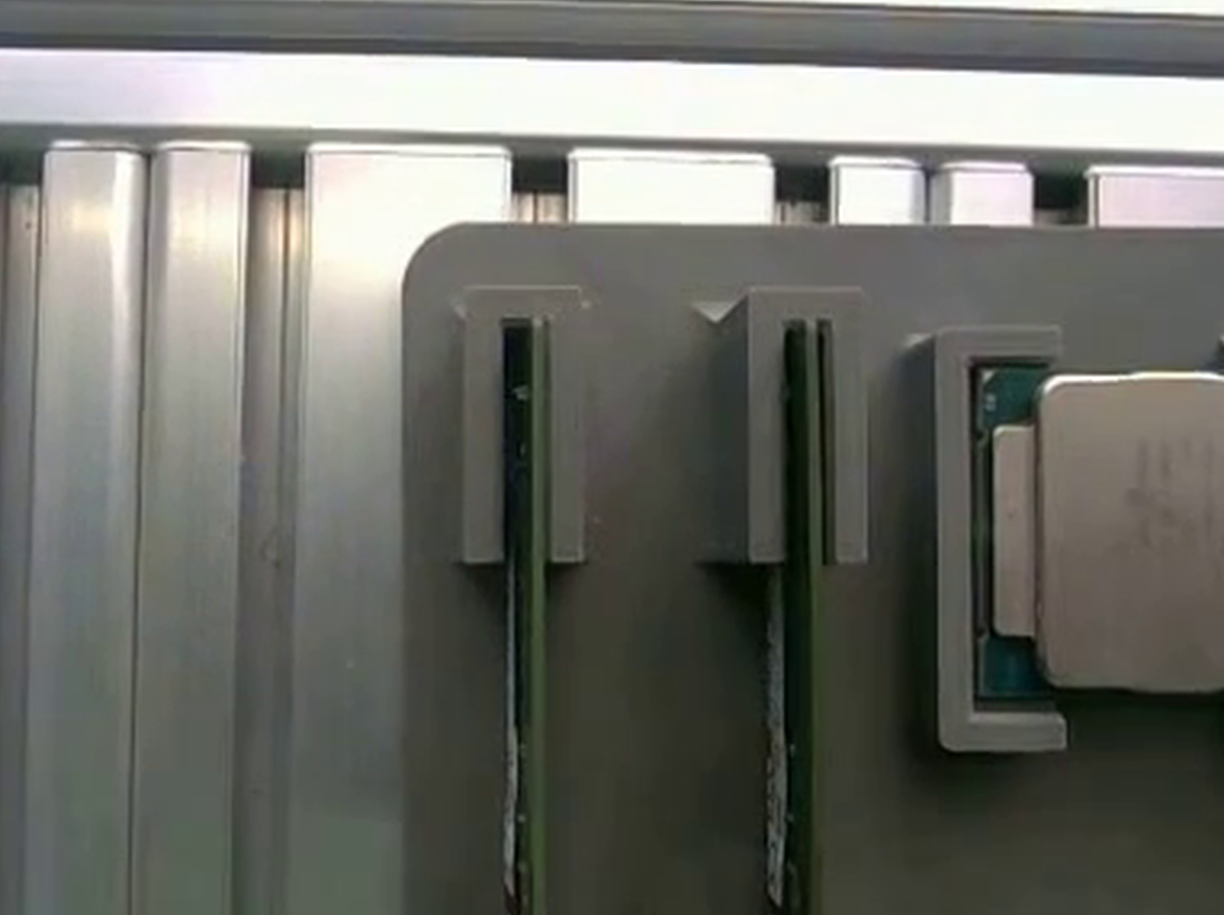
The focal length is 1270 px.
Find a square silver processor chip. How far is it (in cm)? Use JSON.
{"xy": [1177, 479], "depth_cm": 16.9}
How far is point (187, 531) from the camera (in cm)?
19.1
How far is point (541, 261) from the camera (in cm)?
18.6
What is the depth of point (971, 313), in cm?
18.5
